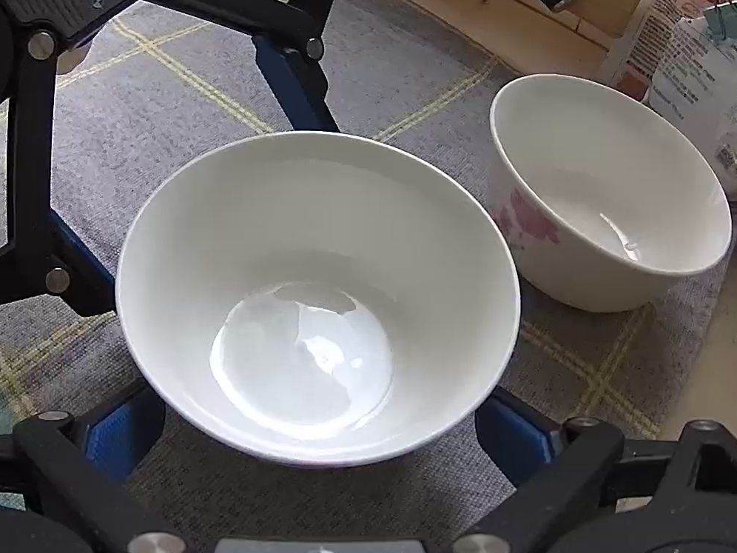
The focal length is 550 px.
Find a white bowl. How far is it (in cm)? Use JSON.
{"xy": [317, 295], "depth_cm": 16.9}
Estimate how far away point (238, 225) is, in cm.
16.1
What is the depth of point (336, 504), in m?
0.154
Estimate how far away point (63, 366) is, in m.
0.173
